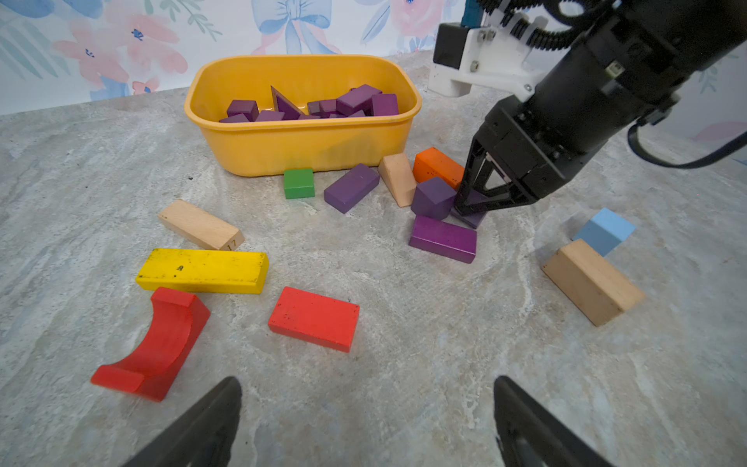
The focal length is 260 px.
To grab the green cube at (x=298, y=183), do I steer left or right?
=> left
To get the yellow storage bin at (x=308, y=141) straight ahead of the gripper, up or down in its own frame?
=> up
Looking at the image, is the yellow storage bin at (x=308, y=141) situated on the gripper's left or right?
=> left
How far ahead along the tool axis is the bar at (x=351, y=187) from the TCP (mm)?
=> 203 millimetres
